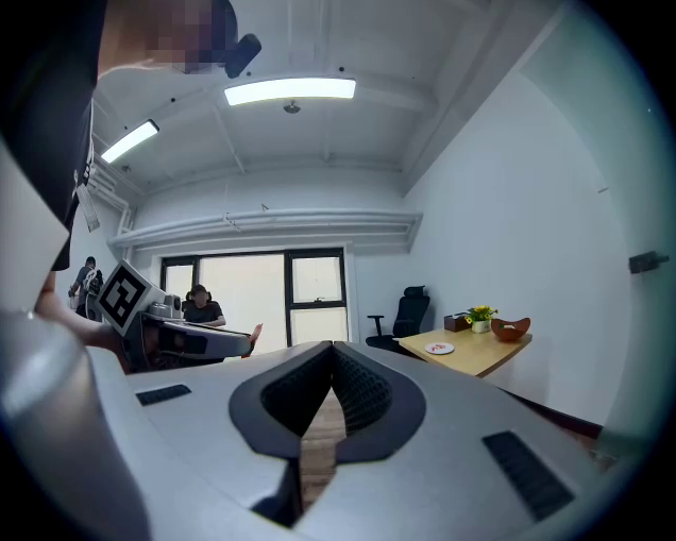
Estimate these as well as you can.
Query: Find the difference in distance from the camera, the spot at (334,254) versus the plate at (440,349). I need it in cm.
Result: 187 cm
Query: Relative to the camera, is the spot at (327,265) nearer than the spot at (477,238)?
Result: No
Query: The spot at (226,207) or the spot at (229,350): which one is farther away from the camera?
Result: The spot at (226,207)
